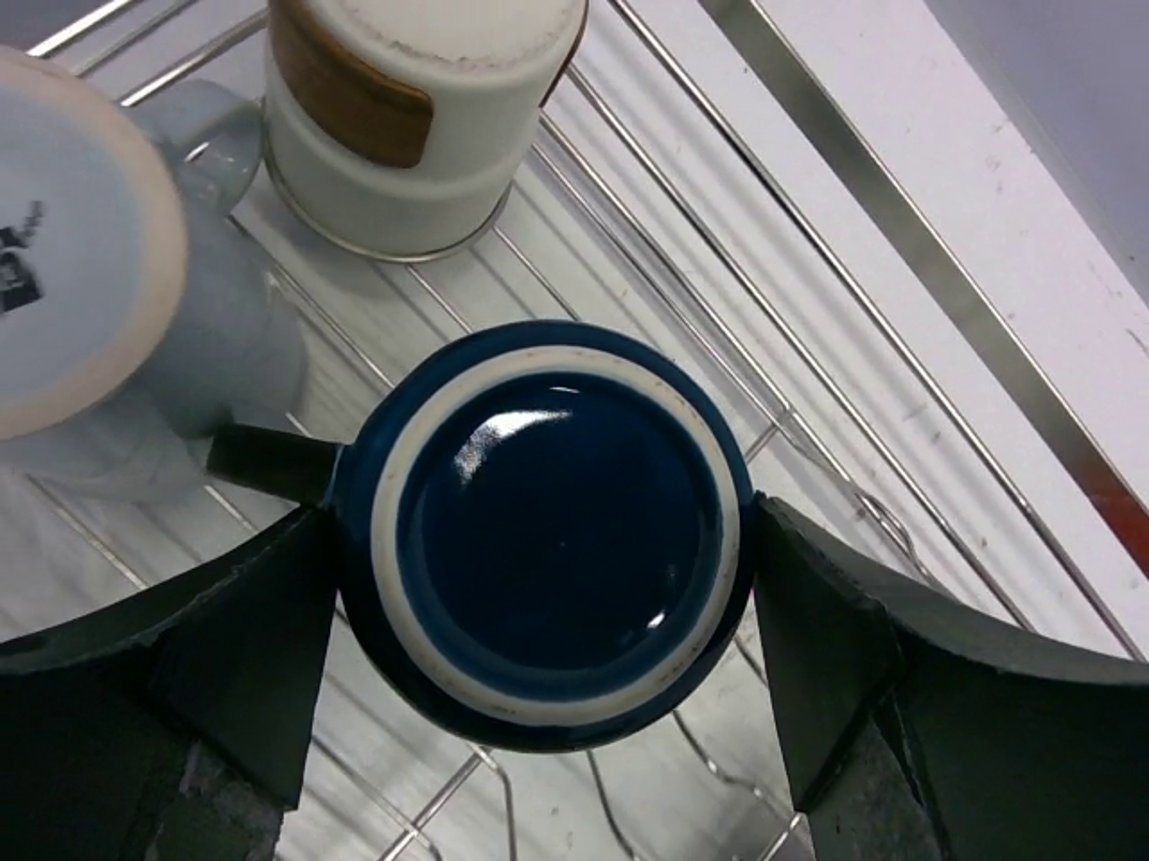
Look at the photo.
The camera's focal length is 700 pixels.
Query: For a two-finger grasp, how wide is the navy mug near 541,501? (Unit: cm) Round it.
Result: 8 centimeters
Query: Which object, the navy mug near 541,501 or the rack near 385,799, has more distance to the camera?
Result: the rack
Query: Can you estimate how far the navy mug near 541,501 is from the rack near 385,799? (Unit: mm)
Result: 165 millimeters
